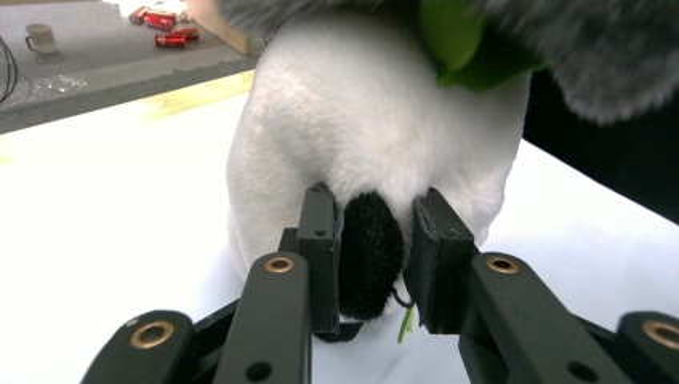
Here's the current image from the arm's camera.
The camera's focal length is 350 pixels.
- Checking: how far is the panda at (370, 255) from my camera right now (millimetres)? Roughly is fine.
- about 92 mm
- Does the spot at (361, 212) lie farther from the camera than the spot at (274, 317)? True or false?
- true
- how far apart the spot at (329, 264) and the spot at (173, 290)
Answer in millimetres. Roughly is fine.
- about 195 mm
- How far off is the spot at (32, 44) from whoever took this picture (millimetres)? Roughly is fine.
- about 1525 mm
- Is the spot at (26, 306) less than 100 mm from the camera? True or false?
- false
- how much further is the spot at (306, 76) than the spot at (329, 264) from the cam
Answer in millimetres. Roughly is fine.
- about 26 mm
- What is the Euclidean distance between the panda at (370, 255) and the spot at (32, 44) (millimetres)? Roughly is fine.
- about 2085 mm
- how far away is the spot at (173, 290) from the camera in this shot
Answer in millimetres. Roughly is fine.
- about 231 mm
